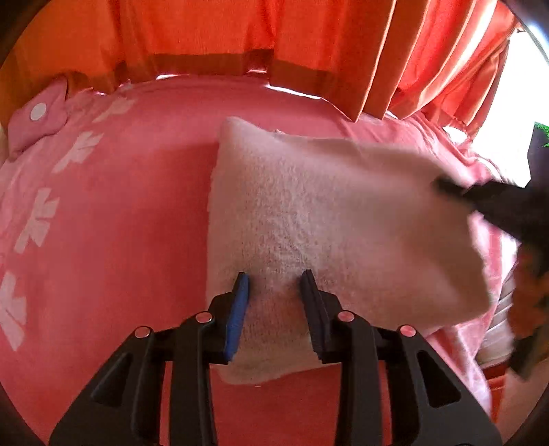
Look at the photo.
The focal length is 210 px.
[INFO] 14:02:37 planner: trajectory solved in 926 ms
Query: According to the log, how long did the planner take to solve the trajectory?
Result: The planner took 926 ms to solve the trajectory.
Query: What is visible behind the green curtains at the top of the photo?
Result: The curtains are orange, not green.
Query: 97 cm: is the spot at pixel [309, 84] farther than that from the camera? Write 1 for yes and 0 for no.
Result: 0
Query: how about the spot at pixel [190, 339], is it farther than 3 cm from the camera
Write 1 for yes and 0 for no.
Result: 1
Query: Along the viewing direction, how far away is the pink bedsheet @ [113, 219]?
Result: 19.0 cm, roughly.
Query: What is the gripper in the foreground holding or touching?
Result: A pale pink, soft fabric item
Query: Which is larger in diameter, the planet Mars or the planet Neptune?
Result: Neptune is larger in diameter than Mars.
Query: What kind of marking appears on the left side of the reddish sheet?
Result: Pale, petal-like shapes
